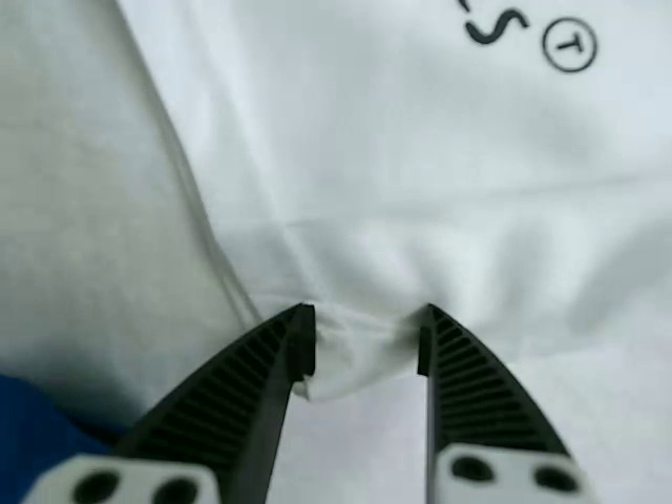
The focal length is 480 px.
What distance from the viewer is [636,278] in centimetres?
12.3

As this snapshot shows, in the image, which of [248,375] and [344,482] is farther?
[344,482]

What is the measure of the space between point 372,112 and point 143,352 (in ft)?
0.287

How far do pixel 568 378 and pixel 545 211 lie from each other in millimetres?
46

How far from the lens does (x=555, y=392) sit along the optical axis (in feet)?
0.430

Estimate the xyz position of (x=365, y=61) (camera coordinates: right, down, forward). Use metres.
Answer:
(0.009, -0.043, 0.112)

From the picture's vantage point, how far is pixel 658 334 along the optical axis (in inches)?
4.90

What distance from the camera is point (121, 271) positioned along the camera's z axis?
0.123 m

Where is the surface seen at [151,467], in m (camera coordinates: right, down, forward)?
(-0.026, 0.034, 0.073)

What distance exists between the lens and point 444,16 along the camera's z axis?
0.362 ft

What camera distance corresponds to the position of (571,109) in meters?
0.115

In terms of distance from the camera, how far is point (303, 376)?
121 millimetres

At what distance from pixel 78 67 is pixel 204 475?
9.0 centimetres

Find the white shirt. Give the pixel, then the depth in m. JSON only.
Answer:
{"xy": [419, 158], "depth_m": 0.118}

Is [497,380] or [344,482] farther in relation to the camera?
[344,482]

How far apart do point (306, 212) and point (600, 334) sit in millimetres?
84

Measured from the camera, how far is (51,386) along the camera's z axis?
0.443 feet
